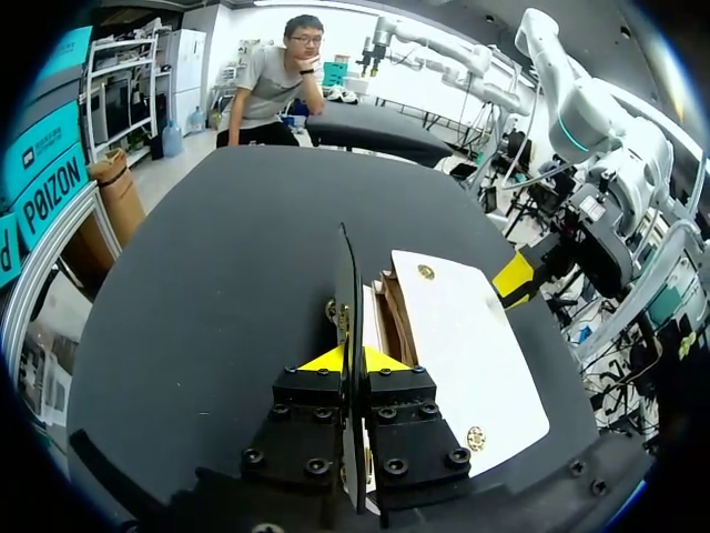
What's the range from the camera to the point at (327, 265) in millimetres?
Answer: The point at (327, 265) is at a depth of 281 millimetres.
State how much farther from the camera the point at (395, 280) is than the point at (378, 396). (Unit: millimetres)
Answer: Relative to the camera, the point at (395, 280) is deeper than the point at (378, 396) by 125 millimetres.
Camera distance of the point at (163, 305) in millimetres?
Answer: The depth of the point at (163, 305) is 189 millimetres.
